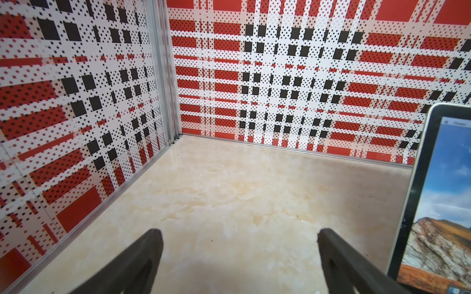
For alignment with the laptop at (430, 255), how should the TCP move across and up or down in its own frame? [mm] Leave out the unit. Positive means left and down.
[-210, 94]

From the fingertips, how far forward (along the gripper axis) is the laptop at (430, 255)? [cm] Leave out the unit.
4.6

